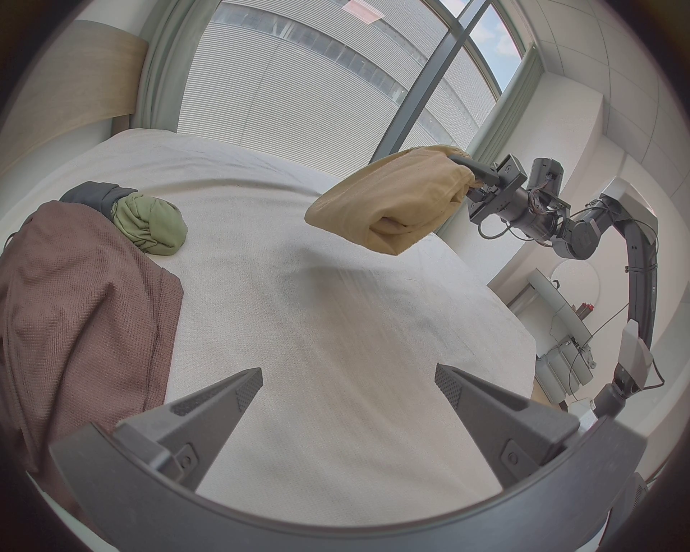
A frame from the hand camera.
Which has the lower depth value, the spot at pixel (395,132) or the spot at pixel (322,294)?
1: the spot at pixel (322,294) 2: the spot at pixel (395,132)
1

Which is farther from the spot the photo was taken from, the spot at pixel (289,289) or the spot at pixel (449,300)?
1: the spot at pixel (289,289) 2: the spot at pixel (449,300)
2

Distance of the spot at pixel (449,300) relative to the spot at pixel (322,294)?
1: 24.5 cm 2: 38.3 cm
2

